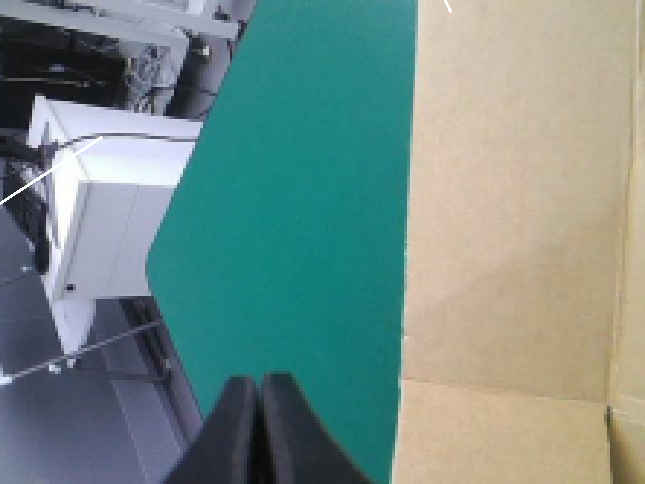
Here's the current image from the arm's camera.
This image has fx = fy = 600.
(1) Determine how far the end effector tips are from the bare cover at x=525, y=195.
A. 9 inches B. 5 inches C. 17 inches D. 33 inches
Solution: A
